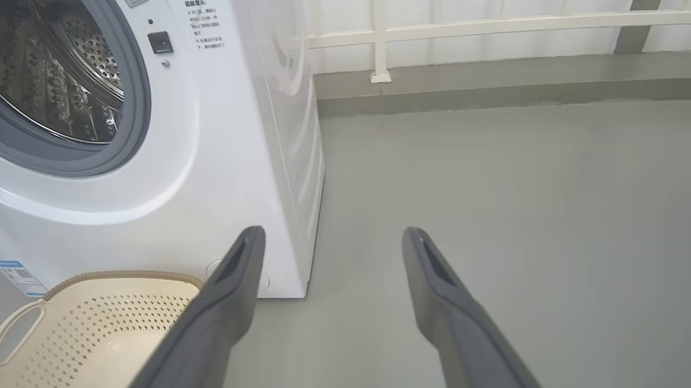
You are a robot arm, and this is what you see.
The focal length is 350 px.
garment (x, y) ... not found
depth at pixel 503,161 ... 33.8 in
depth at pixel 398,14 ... 42.8 in
